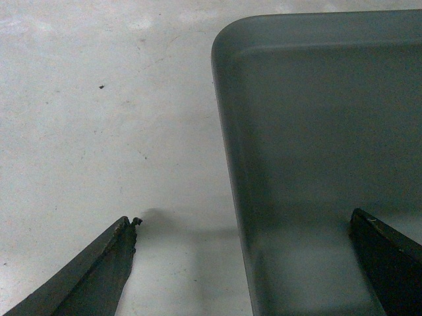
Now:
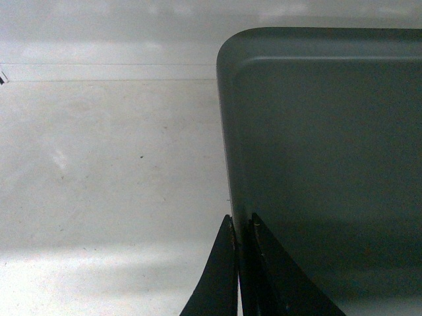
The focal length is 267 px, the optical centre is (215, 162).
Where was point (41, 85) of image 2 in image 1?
out of view
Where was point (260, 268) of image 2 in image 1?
on the gripper
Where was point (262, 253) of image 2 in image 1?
on the gripper
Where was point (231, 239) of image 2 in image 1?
on the gripper
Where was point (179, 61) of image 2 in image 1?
out of view
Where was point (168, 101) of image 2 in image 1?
[146, 3]
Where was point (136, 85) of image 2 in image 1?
out of view
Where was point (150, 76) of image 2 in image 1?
out of view
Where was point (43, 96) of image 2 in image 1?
out of view
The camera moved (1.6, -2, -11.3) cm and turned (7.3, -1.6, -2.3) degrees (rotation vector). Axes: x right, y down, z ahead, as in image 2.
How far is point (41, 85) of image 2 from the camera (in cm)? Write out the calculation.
Same point in image 1: out of view, so can't triangulate
Estimated depth ≈ 33.3 cm
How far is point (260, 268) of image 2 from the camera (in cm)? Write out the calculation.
Same point in image 1: it moves with the camera, so can't triangulate
Estimated depth ≈ 8.0 cm
